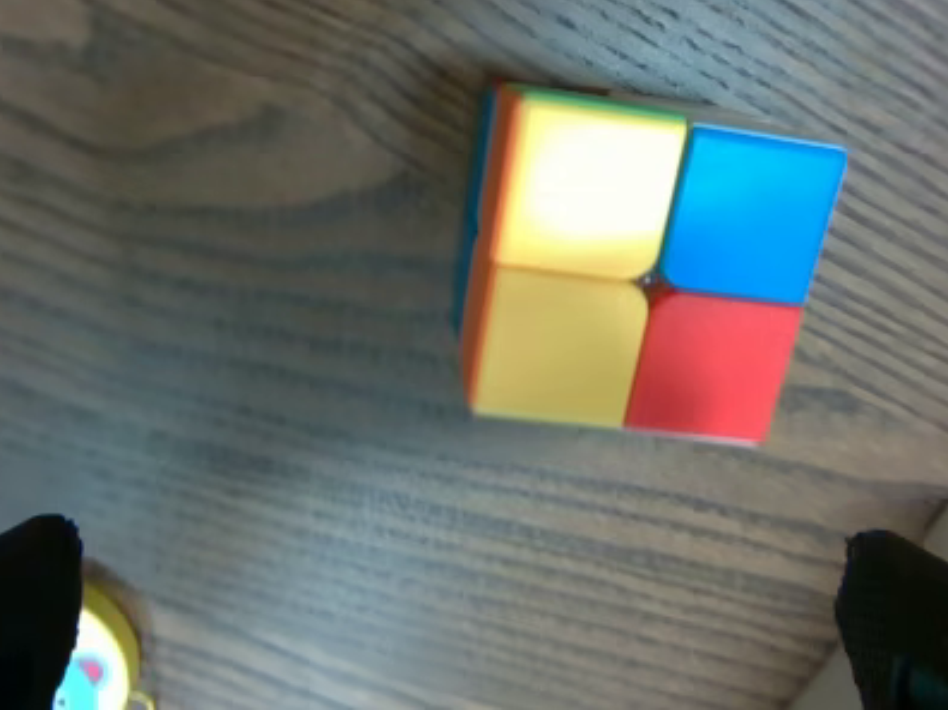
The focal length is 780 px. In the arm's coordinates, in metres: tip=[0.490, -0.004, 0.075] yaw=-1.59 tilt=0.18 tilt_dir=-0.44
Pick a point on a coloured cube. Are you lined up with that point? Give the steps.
Coloured cube: pixel (646, 217)
Going straight down, the gripper lands at: (433, 329)
Gap right in the picture ≈ 0.028 m
Gap up in the picture ≈ 0.037 m
Picture right, in the arm's axes = (cos(yaw), sin(yaw)) = (cos(-1.59), sin(-1.59)) = (-0.019, -1.000)
Picture up, in the arm's axes = (-sin(yaw), cos(yaw)) = (1.000, -0.019)
Move = gap right × picture right + gap up × picture up = 0.028 × (-0.019, -1.000) + 0.037 × (1.000, -0.019) = (0.036, -0.029) m
Target = tip + move = (0.490, -0.004) + (0.036, -0.029) = (0.526, -0.033) m
Length of the move = √(0.036² + (-0.029)²) = 0.046 m
Lined up (within 0.02 m)? 0.046 ≥ 0.02, so no
